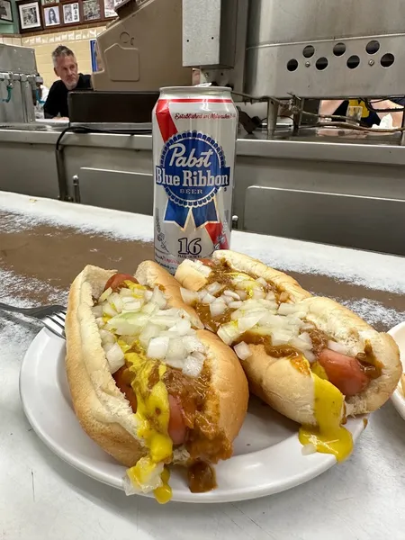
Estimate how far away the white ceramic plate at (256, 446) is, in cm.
18.5
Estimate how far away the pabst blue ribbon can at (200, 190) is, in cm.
34.4
